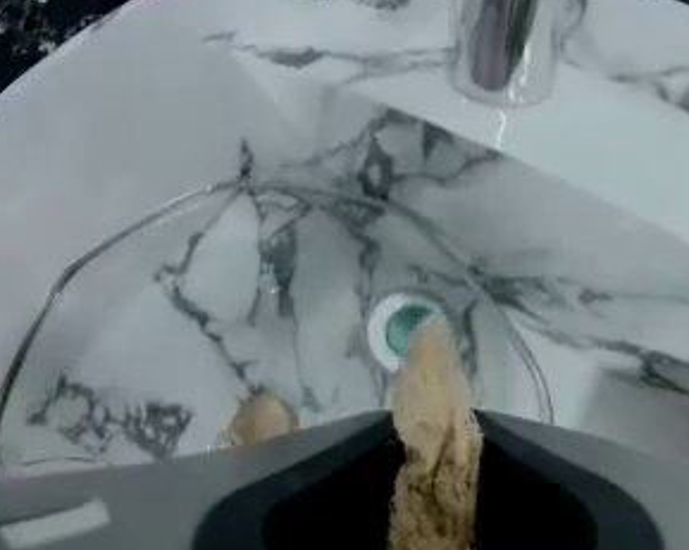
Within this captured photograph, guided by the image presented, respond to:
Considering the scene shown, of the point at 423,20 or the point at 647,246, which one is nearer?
the point at 647,246

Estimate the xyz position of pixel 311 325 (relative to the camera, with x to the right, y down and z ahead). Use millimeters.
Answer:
(-23, 33, 246)

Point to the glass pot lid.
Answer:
(170, 303)

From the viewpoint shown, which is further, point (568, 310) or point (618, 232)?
point (568, 310)

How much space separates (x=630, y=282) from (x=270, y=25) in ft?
0.84

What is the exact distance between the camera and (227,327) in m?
0.26

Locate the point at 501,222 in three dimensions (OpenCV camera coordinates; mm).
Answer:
(69, -23, 147)

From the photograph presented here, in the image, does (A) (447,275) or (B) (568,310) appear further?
(A) (447,275)

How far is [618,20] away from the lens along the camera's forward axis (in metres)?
0.10

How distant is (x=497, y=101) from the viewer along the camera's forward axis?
0.13 metres

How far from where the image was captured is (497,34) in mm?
108

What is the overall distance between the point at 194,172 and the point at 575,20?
0.28 metres

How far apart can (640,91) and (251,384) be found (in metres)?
0.27

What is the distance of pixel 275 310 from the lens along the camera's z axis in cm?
25.7

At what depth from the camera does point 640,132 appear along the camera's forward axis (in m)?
0.11

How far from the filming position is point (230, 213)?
314 millimetres

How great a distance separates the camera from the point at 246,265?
0.28 metres

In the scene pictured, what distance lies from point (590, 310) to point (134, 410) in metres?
0.29
